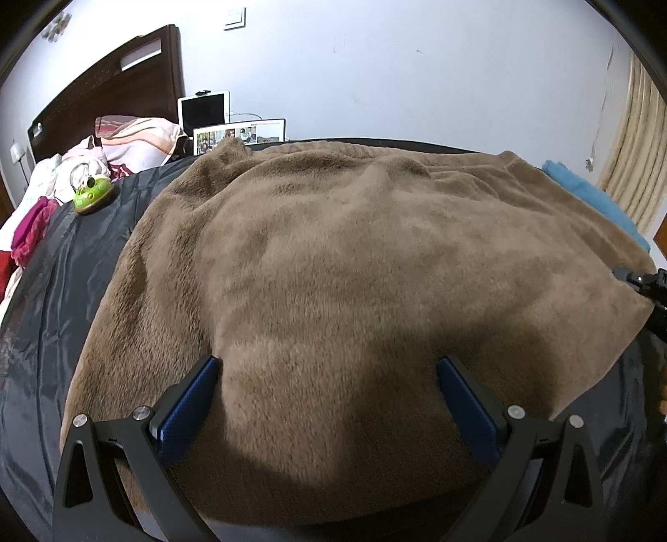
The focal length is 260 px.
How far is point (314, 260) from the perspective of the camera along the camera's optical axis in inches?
4.52

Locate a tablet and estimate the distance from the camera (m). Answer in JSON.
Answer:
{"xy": [204, 111], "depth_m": 0.635}

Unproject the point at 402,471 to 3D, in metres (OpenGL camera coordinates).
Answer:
(0.028, -0.072, -0.076)

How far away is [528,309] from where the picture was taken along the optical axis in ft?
0.35

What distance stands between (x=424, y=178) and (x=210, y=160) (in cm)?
18.7

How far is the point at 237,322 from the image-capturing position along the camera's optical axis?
0.345 ft

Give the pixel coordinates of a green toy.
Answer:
(92, 194)

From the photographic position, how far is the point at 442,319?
0.11 meters

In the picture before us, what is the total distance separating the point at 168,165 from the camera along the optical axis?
0.29 metres

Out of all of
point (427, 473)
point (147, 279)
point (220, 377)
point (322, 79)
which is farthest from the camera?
point (322, 79)

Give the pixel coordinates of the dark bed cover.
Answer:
[62,292]

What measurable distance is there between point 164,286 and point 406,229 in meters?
0.14

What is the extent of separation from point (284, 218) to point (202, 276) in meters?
0.05

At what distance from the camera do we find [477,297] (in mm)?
113

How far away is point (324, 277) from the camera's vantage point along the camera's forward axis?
111 millimetres

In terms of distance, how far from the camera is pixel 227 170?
0.18 meters

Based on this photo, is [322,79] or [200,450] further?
[322,79]

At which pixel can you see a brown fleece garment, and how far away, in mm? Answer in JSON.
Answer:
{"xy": [333, 259], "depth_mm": 116}

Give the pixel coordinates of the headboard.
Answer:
(104, 87)

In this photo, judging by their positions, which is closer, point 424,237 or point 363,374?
point 363,374

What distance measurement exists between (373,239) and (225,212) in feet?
0.30

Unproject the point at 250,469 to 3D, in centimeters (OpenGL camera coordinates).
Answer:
(-2.8, -6.8, -7.2)
